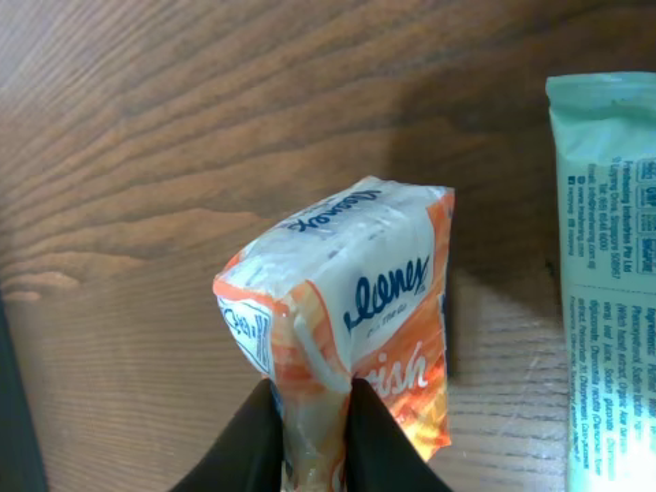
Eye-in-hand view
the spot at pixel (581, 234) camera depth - 9.2 centimetres.
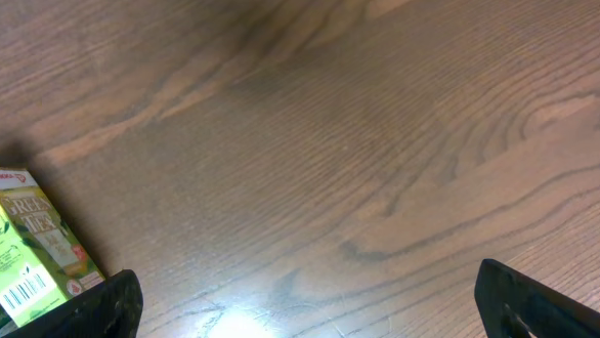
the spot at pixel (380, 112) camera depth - 32.4 centimetres.
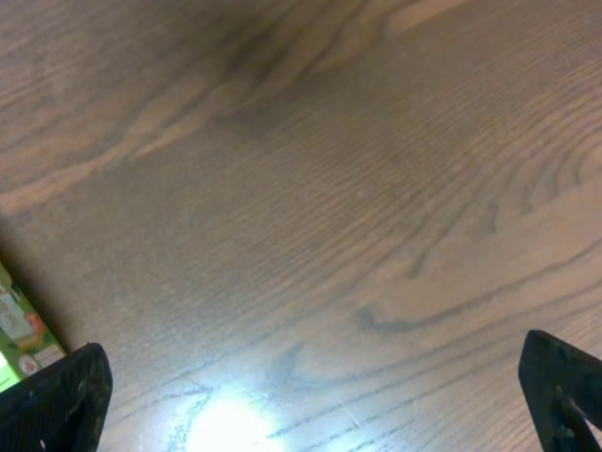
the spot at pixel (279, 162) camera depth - 31.4 centimetres.
